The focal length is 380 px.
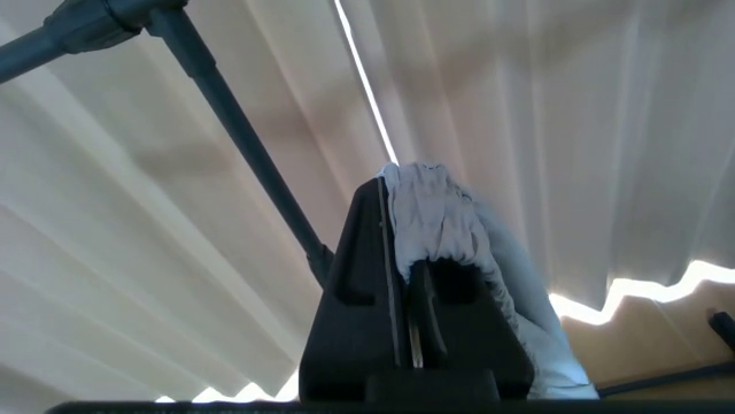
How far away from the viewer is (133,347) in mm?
994

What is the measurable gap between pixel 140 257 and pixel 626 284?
1195mm

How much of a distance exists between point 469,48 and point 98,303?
944 millimetres

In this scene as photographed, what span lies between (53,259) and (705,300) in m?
1.525

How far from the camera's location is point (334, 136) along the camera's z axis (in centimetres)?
63.5

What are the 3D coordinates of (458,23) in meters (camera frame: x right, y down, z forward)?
(0.134, -0.255, 0.526)

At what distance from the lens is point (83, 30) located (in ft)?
0.799

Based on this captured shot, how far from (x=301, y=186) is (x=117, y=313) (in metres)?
0.590

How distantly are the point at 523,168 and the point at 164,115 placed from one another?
0.611 m

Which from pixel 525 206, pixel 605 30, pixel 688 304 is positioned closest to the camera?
pixel 605 30

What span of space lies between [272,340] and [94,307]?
1.427ft

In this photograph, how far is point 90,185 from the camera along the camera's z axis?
0.661 m

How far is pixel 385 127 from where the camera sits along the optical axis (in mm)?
612

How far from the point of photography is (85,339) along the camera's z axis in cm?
94.7

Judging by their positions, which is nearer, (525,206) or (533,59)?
(533,59)

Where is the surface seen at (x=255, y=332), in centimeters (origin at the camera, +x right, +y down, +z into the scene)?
(-29.0, 34.4, 100.9)

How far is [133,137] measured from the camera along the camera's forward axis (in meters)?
0.603

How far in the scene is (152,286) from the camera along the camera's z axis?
843mm

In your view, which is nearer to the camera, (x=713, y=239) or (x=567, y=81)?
(x=567, y=81)

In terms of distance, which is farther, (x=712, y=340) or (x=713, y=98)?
(x=712, y=340)

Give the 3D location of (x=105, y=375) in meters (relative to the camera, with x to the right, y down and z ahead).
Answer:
(-0.740, 0.489, 1.068)

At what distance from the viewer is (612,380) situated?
905 mm

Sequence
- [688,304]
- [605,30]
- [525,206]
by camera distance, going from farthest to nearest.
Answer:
[688,304] > [525,206] > [605,30]
